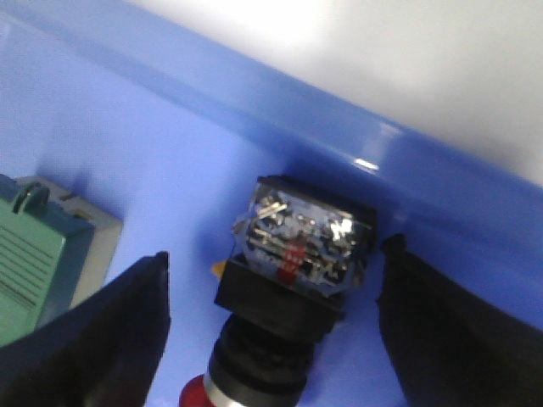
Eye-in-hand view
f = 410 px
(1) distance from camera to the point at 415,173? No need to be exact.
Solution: 10cm
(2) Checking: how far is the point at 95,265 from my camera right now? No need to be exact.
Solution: 15cm
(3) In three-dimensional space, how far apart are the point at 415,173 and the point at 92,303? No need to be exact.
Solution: 8cm
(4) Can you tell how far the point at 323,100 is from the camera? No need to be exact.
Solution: 11cm
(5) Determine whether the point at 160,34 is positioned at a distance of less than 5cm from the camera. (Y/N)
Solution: N
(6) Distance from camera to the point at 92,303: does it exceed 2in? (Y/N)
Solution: Y
